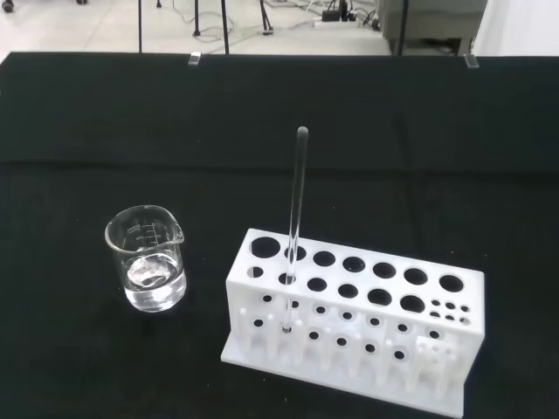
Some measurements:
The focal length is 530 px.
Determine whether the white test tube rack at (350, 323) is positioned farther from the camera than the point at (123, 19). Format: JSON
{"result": false}
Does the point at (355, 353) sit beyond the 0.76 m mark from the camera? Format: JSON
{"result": false}
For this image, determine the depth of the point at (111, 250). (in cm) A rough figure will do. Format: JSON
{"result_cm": 51}
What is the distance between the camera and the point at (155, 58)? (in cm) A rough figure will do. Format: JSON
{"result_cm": 97}
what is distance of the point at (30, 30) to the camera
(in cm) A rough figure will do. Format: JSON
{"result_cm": 271}
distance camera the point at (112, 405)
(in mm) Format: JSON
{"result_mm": 493}
